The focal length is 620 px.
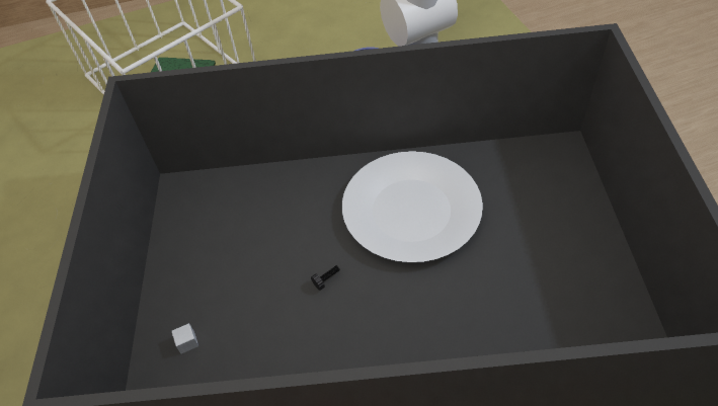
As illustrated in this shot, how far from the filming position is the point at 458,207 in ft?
2.557

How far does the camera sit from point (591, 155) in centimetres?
82.4

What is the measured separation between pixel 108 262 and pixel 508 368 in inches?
16.62

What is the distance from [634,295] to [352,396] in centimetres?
36.8

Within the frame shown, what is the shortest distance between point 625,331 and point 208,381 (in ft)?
1.478

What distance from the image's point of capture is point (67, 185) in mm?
859

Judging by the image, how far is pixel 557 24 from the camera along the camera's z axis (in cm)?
242.3

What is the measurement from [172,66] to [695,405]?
81.1 cm

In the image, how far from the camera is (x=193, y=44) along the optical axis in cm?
103.7

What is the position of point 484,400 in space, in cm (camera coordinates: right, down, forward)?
(10.8, 17.0, 54.1)

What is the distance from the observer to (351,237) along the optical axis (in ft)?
2.531

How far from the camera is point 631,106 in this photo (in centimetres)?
69.3

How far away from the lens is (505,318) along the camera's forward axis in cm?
69.1

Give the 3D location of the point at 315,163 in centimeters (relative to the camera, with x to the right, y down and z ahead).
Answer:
(-6.0, -5.4, 85.1)

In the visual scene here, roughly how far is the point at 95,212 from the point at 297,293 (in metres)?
0.238

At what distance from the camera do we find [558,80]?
0.780 m

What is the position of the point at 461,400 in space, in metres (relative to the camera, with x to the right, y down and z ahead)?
(0.088, 0.169, 0.536)

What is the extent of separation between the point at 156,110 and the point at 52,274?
0.241 meters
